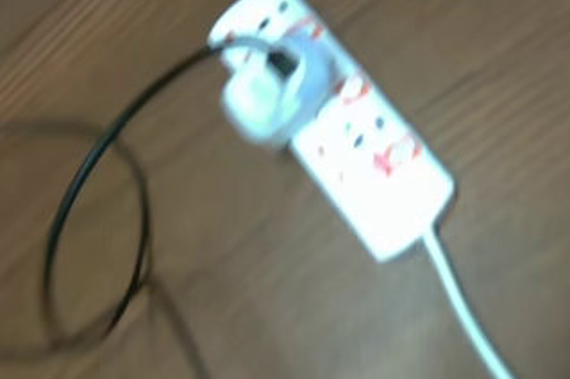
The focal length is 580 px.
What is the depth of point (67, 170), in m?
0.46
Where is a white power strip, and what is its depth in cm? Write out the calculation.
Pixel: (374, 167)
Edge pixels: (292, 148), (374, 85)
Apparent size = √((374 − 292)² + (148 − 85)²) = 103 px
True size ≈ 6.7 cm
Depth = focal length × true size ÷ apparent size = 580 × 6.7 ÷ 103 = 37.7 cm
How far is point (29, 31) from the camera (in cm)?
47.3
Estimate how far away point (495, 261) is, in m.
0.37
